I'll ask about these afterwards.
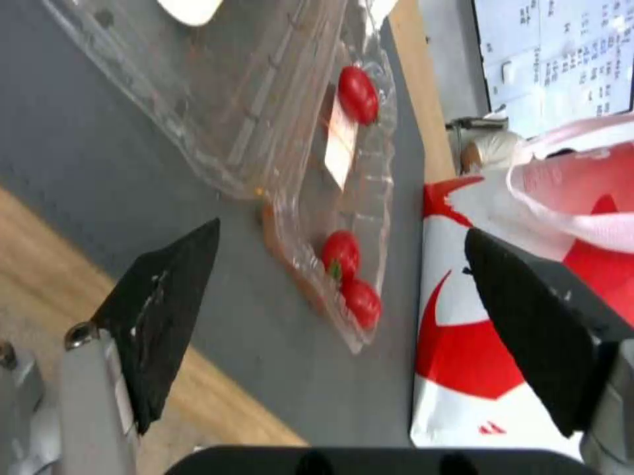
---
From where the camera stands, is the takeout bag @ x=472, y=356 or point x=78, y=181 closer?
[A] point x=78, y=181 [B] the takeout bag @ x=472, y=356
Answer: [A]
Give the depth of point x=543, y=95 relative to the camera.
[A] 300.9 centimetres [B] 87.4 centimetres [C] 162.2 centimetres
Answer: [A]
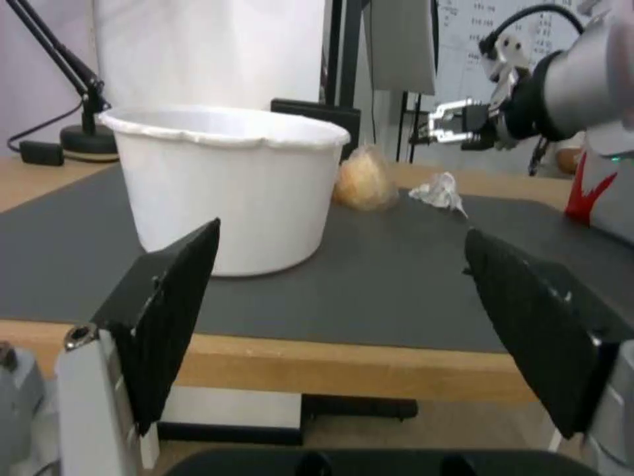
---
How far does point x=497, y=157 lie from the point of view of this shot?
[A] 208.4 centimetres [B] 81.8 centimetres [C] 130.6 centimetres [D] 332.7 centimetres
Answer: [D]
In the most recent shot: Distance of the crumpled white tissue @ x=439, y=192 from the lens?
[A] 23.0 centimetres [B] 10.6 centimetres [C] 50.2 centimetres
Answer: [C]
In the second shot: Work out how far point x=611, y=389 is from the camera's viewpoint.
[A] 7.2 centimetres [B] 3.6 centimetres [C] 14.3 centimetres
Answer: [A]
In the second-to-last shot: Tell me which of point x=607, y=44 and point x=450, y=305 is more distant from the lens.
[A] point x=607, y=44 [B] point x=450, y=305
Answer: [A]
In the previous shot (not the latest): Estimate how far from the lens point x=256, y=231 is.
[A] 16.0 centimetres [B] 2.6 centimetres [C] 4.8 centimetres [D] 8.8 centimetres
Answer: [A]
